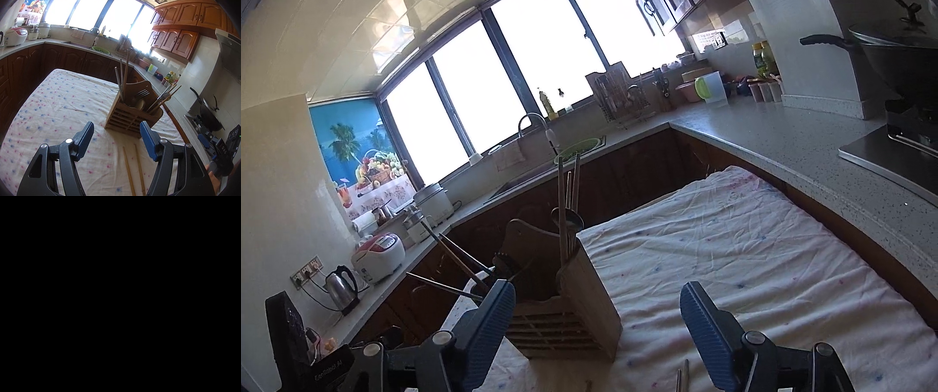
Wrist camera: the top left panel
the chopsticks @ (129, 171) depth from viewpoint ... 20 cm
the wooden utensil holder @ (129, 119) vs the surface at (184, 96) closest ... the wooden utensil holder @ (129, 119)
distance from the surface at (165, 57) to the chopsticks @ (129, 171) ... 182 cm
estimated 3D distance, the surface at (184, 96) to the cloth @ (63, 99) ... 103 cm
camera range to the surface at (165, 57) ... 145 cm
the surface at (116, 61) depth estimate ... 124 cm
